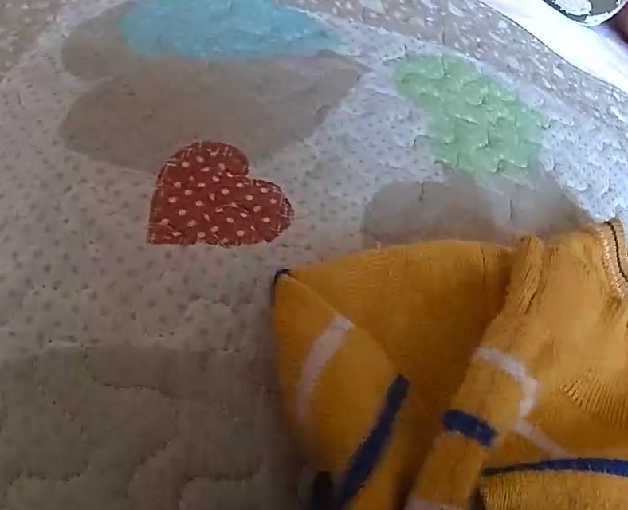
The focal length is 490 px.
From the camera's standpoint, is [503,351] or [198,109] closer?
[503,351]

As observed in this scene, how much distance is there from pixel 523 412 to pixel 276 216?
9.4cm

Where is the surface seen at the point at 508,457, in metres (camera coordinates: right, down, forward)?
(0.052, 0.054, 0.117)

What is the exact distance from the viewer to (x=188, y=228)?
141mm

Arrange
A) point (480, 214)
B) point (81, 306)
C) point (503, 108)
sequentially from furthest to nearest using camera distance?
point (503, 108)
point (480, 214)
point (81, 306)

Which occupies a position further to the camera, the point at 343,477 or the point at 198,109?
the point at 198,109

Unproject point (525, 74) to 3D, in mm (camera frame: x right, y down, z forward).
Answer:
(123, -117, 269)

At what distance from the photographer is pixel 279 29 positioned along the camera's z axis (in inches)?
8.13

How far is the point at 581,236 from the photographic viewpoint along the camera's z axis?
0.631 feet

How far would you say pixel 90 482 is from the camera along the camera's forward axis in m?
0.10

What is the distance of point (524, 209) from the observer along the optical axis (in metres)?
0.21

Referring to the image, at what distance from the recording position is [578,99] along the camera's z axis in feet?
0.98

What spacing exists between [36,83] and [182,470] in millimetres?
141

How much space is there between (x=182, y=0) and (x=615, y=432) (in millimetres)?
246

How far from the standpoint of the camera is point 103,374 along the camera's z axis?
11.2 cm

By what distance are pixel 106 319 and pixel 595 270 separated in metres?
0.18

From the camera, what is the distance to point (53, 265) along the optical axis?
0.395 feet

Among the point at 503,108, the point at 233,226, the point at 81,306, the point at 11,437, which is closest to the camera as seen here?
the point at 11,437

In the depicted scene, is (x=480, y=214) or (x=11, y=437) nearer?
(x=11, y=437)

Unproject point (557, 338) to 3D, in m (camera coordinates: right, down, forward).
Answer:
(0.071, 0.023, 0.129)

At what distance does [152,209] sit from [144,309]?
0.104 ft

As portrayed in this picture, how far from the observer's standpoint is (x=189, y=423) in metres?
0.11

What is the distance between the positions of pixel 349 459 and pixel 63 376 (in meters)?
0.07
